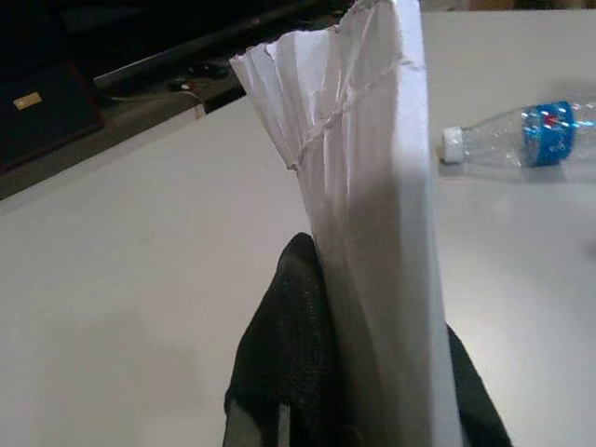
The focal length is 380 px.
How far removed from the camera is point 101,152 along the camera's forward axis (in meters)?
0.849

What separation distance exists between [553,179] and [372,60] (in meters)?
0.312

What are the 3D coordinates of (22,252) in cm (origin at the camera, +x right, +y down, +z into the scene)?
(-28.3, 2.9, 38.5)

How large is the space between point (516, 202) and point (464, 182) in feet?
0.146

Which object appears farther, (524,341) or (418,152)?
(524,341)

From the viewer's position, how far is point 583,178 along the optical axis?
0.301 metres

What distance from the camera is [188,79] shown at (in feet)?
3.247

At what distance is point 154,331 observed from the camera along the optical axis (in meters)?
0.266

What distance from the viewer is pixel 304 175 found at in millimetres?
96

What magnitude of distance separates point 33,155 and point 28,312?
0.629 meters

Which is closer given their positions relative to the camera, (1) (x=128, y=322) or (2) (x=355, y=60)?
(2) (x=355, y=60)

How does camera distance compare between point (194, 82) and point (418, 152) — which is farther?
point (194, 82)

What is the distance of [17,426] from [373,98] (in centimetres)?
29.3

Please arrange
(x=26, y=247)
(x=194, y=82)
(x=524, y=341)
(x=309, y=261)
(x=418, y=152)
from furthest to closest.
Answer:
(x=194, y=82)
(x=26, y=247)
(x=524, y=341)
(x=309, y=261)
(x=418, y=152)

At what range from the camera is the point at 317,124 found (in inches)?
3.52

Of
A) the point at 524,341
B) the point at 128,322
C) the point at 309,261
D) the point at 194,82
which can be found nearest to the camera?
the point at 309,261

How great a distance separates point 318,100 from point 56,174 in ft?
2.925

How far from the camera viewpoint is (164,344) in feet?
0.838

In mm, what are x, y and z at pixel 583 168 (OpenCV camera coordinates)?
(233, -46, 310)

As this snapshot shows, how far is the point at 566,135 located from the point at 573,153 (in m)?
0.019

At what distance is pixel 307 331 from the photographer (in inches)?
2.44

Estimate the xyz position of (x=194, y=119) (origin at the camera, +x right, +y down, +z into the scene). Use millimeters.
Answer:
(-269, -264, 957)

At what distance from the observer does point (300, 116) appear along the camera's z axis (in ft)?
0.314
